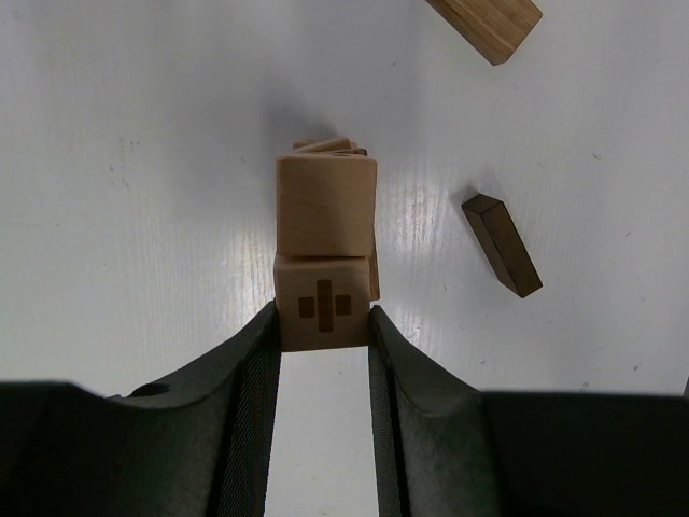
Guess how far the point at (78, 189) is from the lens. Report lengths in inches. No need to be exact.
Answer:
9 inches
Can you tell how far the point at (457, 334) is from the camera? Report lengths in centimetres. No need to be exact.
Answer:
28 centimetres
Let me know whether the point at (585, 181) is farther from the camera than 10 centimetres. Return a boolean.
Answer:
true
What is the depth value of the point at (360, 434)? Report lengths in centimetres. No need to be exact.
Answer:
30 centimetres
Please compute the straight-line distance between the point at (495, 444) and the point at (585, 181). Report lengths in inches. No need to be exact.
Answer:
11 inches
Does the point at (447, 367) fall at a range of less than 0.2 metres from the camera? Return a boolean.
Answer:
false
